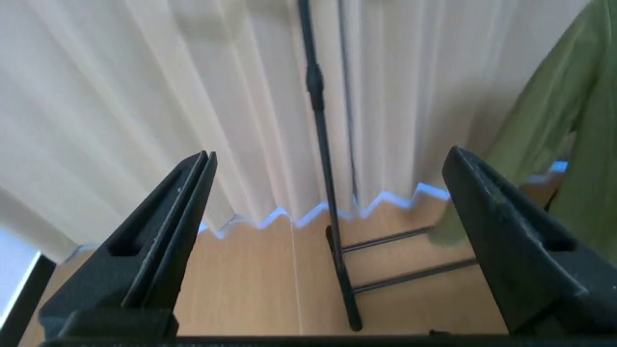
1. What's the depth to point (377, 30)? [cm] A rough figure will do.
83 cm
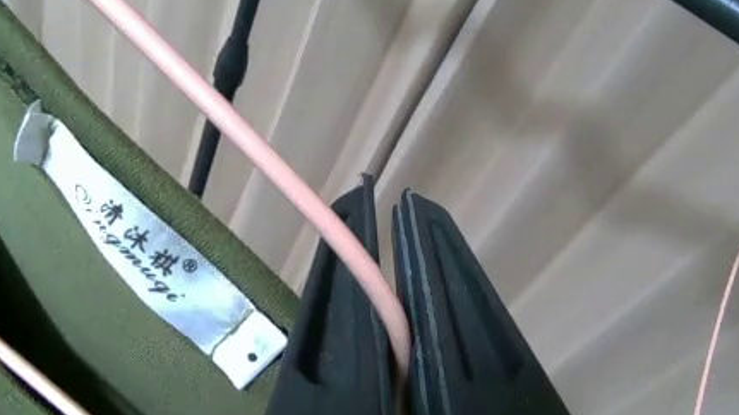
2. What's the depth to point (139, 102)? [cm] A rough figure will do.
119 cm
